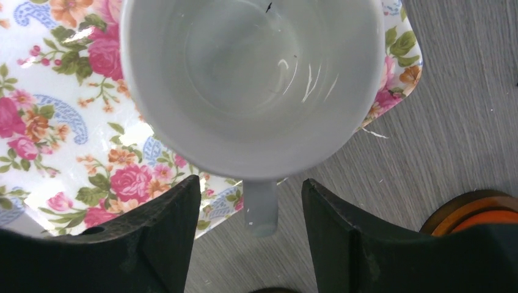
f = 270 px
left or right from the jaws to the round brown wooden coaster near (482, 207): right
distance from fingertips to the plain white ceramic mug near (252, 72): 2.9 inches
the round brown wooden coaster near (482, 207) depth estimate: 8.7 inches
